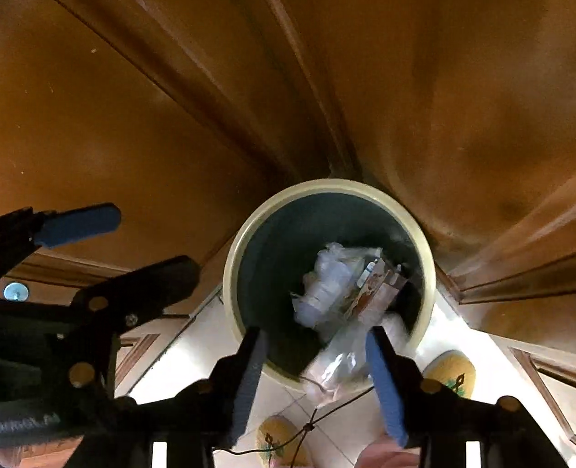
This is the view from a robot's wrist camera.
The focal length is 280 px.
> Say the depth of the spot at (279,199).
30.6 cm
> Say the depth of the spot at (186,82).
21.6 cm
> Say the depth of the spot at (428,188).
21.0 cm
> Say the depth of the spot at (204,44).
19.4 cm
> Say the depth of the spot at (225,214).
40.2 cm
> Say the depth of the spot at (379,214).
32.7 cm
